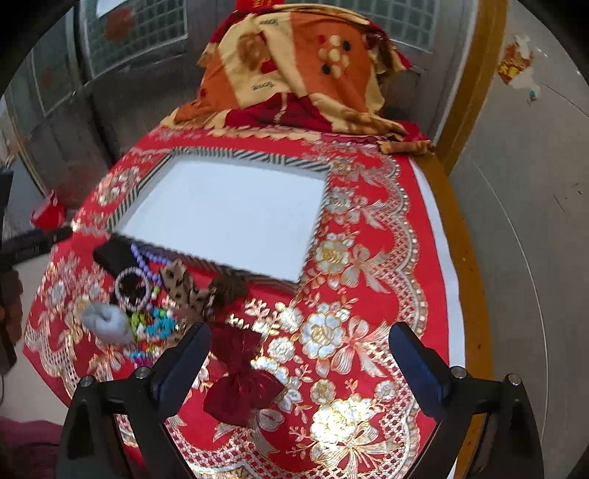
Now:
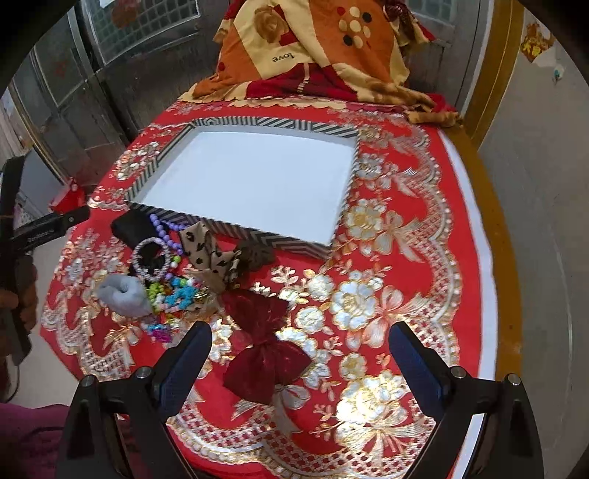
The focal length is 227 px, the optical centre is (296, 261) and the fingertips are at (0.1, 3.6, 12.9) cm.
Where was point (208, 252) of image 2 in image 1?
[187, 289]
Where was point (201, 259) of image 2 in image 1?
[179, 294]
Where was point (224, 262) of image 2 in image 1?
[201, 298]
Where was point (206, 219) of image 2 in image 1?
[184, 255]
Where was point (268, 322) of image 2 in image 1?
[242, 351]
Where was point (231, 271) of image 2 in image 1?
[207, 307]
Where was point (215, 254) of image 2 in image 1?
[192, 291]
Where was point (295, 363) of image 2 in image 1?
[269, 389]
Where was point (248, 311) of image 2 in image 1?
[224, 342]
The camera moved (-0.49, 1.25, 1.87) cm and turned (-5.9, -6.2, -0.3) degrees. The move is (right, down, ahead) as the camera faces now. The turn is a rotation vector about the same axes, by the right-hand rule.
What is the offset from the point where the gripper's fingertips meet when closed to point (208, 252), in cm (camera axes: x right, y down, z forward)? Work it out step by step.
In image 1: (187, 289)
Lens distortion: too large to triangulate
Depth by eye ≈ 18.1 cm
Right of the camera ≈ -7.4 cm
Down from the camera ≈ -0.8 cm
Offset = (right, down, depth) − fingertips = (-7.4, -0.8, 18.1) − (0.1, 3.6, 12.9) = (-7.5, -4.4, 5.2) cm
Would closing now pinch that exact spot? no
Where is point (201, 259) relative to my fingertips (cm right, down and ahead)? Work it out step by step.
In image 1: (179, 294)
Lens distortion: too large to triangulate
Depth by eye ≈ 18.5 cm
Right of the camera ≈ -8.3 cm
Down from the camera ≈ -0.2 cm
Offset = (right, down, depth) − fingertips = (-8.3, -0.2, 18.5) − (0.1, 3.6, 12.9) = (-8.4, -3.8, 5.6) cm
Would closing now pinch that exact spot? no
